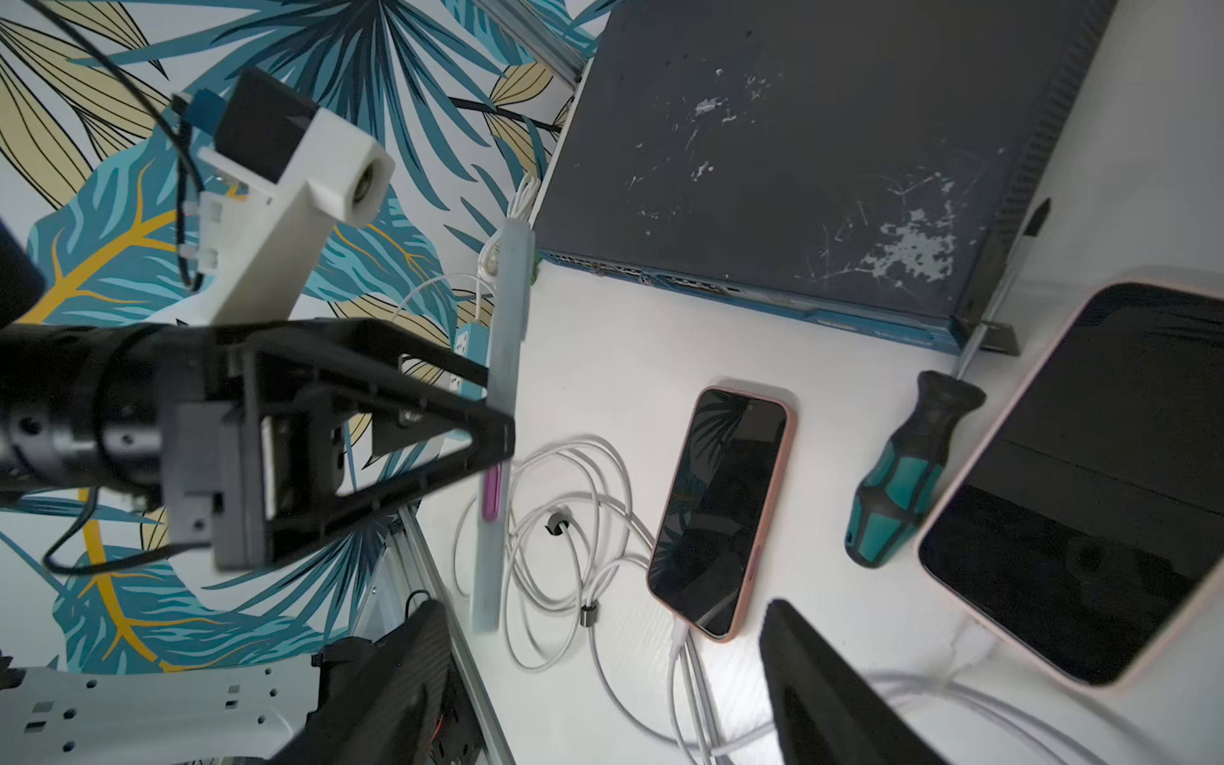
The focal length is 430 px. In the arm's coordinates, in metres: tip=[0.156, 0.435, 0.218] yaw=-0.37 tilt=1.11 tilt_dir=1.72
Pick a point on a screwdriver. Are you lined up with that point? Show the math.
Screwdriver: pixel (890, 508)
Going straight down, the gripper lands at: (875, 602)
Offset right in the image ≈ 0.023 m
Offset up in the image ≈ 0.039 m
Image right, in the arm's axes = (cos(yaw), sin(yaw)) = (cos(-0.37), sin(-0.37)) = (0.932, -0.362)
Image up, in the arm's axes = (-sin(yaw), cos(yaw)) = (0.362, 0.932)
Move = offset right · image right + offset up · image up = 0.023 · (0.932, -0.362) + 0.039 · (0.362, 0.932) = (0.036, 0.028) m
New position = tip + move = (0.156, 0.435) + (0.036, 0.028) = (0.192, 0.463) m
Length of the move = √(0.036² + 0.028²) = 0.046 m
Lined up (within 0.02 m)? 0.046 ≥ 0.02, so no
